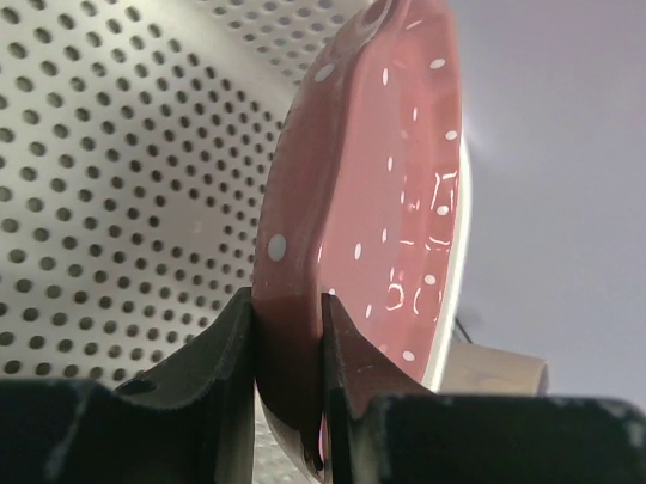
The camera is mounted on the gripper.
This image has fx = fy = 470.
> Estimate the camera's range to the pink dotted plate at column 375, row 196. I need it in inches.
About 7.4 inches from the camera.
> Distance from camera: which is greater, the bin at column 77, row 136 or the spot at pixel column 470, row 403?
The bin at column 77, row 136 lies farther out.
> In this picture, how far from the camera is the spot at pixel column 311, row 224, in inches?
Depth: 4.3 inches.
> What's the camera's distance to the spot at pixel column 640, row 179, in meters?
Maybe 0.283 meters.
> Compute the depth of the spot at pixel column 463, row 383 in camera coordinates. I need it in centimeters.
It's roughly 50.4 centimeters from the lens.
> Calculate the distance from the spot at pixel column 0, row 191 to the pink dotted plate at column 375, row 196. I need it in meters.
About 0.144 meters, straight-line.
